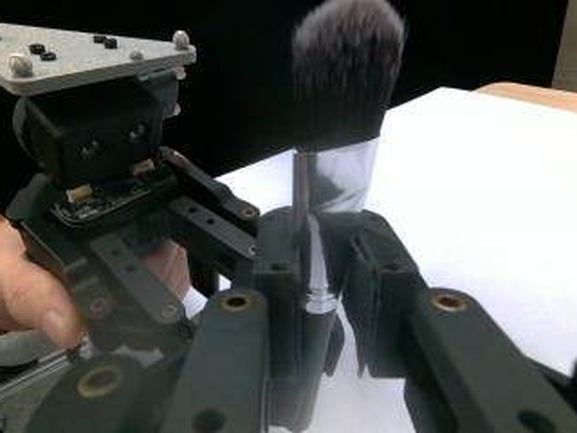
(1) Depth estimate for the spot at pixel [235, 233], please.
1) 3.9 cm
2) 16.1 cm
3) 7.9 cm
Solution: 2
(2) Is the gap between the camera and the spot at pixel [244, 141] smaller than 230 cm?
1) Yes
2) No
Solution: 1
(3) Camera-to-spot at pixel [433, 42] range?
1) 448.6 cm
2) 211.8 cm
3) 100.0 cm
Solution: 3
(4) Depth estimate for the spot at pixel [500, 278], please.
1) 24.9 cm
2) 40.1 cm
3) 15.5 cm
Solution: 1
